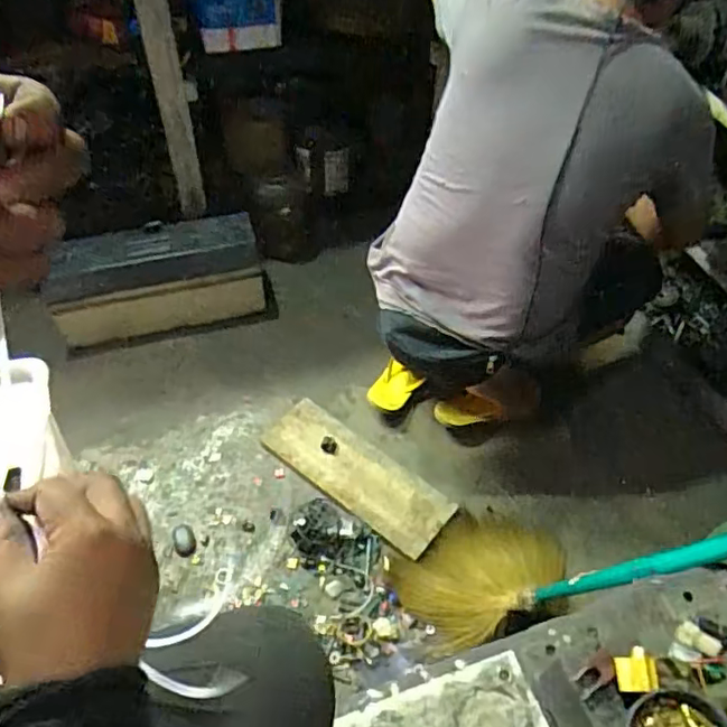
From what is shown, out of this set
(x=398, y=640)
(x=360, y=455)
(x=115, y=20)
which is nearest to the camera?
(x=398, y=640)

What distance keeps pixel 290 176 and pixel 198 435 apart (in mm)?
769

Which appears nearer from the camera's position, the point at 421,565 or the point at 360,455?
the point at 421,565

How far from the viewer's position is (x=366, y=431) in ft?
4.706

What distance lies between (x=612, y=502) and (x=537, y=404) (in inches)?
10.14

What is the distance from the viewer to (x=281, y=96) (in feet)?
5.342

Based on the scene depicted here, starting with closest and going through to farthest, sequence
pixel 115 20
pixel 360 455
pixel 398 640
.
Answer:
pixel 398 640 < pixel 360 455 < pixel 115 20

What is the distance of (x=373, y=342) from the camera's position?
1816 millimetres

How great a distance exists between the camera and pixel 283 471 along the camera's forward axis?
4.504 feet

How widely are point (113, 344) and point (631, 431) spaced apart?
1.317 m

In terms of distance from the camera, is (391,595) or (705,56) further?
(705,56)

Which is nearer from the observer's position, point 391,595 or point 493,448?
point 391,595

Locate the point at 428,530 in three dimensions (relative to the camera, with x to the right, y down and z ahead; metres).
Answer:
(0.126, 0.324, 1.256)

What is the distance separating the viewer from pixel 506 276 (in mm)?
1098

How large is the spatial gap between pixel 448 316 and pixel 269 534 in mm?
550

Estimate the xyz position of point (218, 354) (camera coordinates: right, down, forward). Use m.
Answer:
(-0.351, -0.022, 1.572)

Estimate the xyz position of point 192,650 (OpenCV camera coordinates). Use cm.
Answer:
(-12.1, 20.2, 45.5)

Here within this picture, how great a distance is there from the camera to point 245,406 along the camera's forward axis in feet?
4.865

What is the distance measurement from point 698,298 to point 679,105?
2.375 ft

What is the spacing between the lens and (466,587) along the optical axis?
1212 mm

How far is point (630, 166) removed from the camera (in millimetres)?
1061

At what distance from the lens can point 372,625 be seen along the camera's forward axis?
116.0 cm

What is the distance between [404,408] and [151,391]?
0.608 metres
